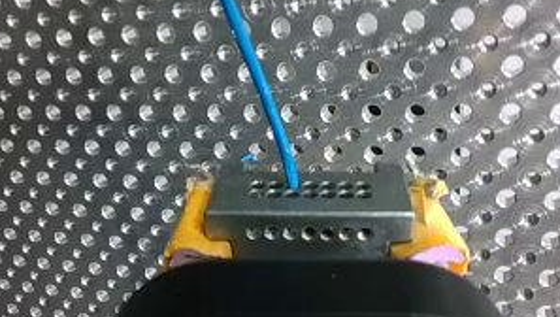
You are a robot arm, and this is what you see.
1. Does the connector at pixel x=306, y=208 fall at a range of less than 20 cm from the camera?
yes
2. Does point x=389, y=250 fall at a range of less than 5 cm from the camera?
no
3. Does point x=432, y=31 fall at a range of less than 10 cm from the camera?
no
4. Does point x=217, y=59 fall at a range of less than 20 cm from the camera?
no
